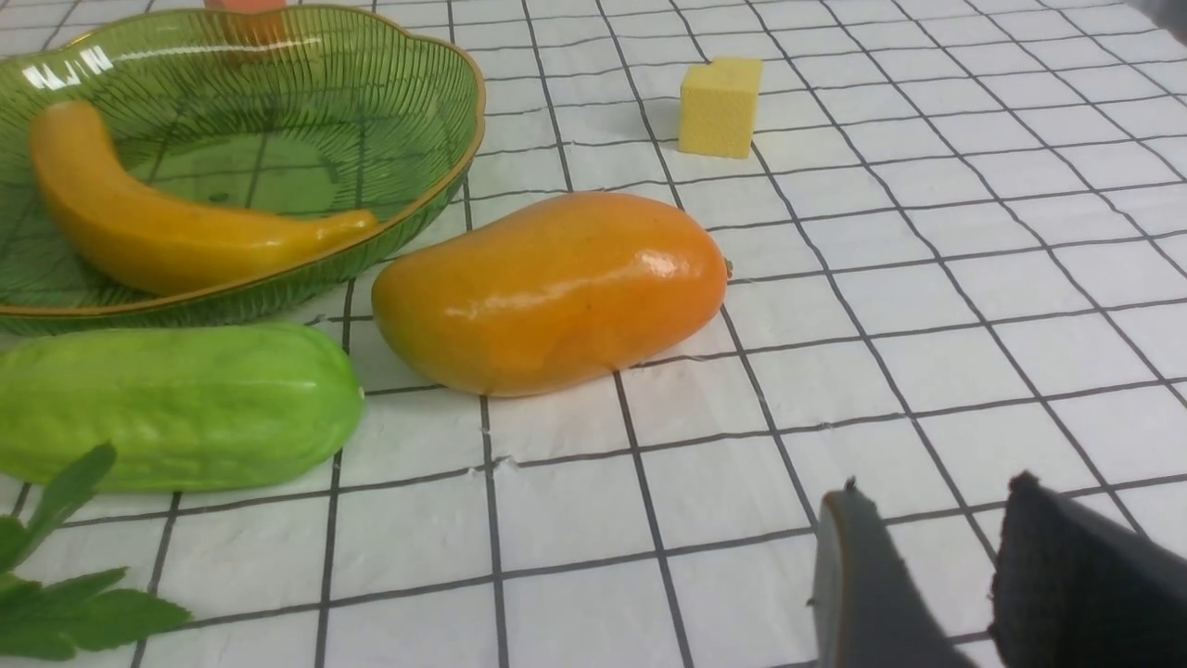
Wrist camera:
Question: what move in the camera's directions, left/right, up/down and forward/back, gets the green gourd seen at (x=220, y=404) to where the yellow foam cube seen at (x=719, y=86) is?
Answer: 16.1 centimeters to the right, 14.0 centimeters up, 16.0 centimeters forward.

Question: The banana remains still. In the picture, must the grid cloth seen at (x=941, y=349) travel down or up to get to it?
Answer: Up.

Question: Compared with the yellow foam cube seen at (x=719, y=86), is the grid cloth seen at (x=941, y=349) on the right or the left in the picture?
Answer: Right.

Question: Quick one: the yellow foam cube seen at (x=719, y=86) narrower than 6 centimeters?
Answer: Yes.

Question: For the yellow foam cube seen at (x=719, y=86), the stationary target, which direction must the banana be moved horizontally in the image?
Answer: Right.

